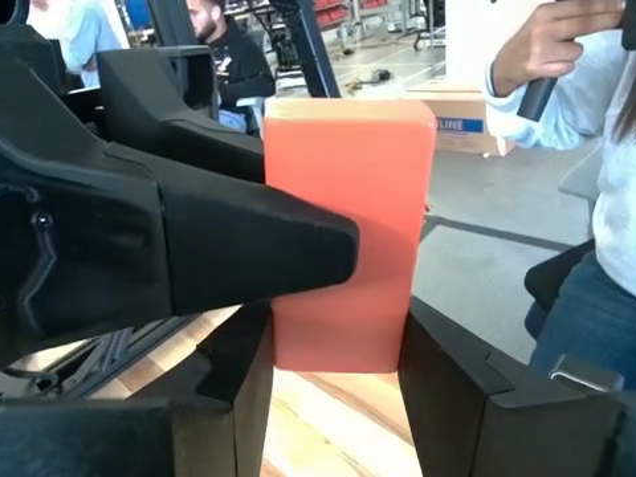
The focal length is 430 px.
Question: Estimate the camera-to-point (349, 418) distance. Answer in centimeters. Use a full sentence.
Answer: From where the picture was taken, point (349, 418) is about 42.0 cm away.

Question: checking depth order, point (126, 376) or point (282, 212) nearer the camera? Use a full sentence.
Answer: Comparing point (126, 376) with point (282, 212), the nearer to the camera is point (282, 212).

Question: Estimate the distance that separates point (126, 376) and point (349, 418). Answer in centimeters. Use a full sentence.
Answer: The actual distance between point (126, 376) and point (349, 418) is close to 28.5 cm.

